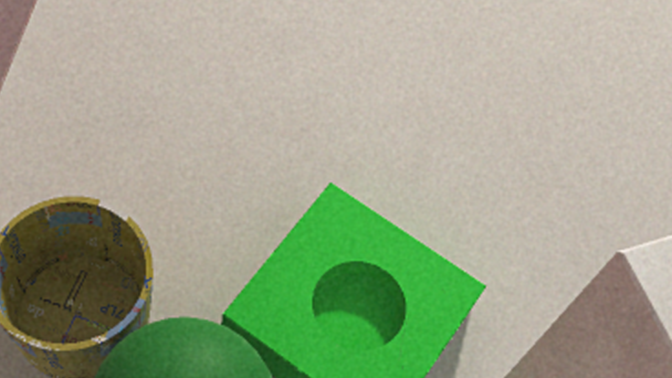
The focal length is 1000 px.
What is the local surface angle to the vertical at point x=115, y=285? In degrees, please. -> Approximately 90°.
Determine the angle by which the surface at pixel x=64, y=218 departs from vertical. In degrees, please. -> Approximately 3°.
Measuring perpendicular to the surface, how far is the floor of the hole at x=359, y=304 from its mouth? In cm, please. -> Approximately 1 centimetre.
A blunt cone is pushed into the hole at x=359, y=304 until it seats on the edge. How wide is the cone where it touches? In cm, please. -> Approximately 3 centimetres.
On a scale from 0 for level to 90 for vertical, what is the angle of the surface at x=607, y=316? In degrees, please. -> Approximately 90°.
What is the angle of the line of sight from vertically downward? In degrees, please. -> Approximately 29°.
